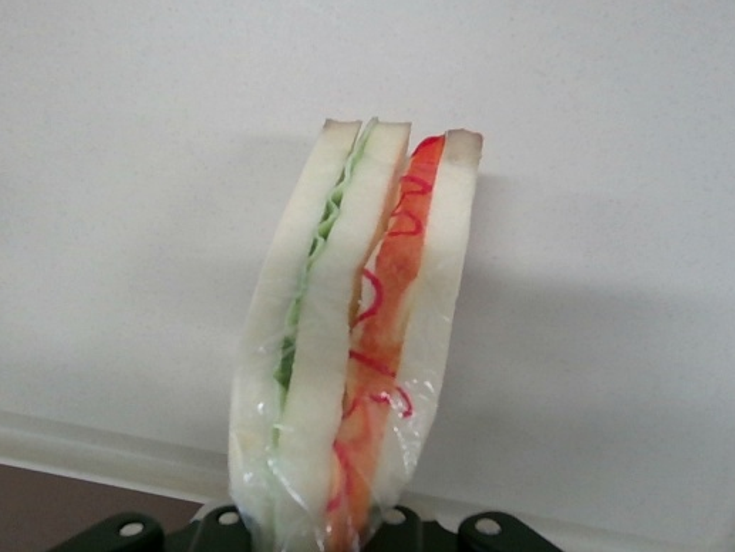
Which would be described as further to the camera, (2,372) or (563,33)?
(2,372)

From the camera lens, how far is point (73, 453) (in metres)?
0.24

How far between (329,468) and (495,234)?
0.14m

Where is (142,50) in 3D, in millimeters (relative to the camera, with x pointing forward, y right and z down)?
(207, -83, -83)

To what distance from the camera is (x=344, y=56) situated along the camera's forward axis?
0.21m

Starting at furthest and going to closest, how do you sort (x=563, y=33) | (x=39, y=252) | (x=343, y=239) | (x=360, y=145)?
(x=39, y=252), (x=563, y=33), (x=360, y=145), (x=343, y=239)

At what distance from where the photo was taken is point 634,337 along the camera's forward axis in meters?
0.23

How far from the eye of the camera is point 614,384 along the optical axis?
0.752ft

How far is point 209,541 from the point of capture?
0.11 meters

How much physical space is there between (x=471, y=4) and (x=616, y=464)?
197mm

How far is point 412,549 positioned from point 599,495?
17.2 centimetres

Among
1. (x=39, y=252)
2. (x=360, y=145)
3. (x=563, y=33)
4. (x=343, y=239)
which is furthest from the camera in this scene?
(x=39, y=252)

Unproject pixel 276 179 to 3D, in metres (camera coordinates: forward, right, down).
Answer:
(0.215, -0.035, -0.037)

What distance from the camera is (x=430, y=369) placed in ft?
0.39

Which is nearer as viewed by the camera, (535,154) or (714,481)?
(535,154)

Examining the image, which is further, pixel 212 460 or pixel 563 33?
pixel 212 460

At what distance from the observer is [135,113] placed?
211 mm

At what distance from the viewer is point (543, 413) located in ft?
0.76

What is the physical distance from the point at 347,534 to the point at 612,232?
165 mm

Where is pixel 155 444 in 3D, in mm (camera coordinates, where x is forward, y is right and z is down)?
(240, -93, 74)

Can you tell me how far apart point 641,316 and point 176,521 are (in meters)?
0.22

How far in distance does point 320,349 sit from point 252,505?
3.4cm

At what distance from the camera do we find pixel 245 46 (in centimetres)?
20.6
